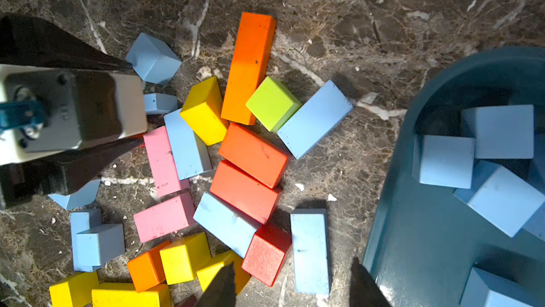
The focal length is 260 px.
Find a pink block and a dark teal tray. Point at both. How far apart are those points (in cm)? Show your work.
Pink block: at (167, 217), depth: about 24.8 cm
Dark teal tray: at (415, 225), depth: about 19.6 cm
Offset in the image plane: about 21.3 cm
Depth offset = 24.8 - 19.6 = 5.2 cm
Distance = sqrt(offset in the image plane^2 + depth offset^2) = sqrt(21.3^2 + 5.2^2) = 21.9 cm
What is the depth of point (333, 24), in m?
0.218
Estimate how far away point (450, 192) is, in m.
0.190
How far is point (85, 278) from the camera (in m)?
0.282
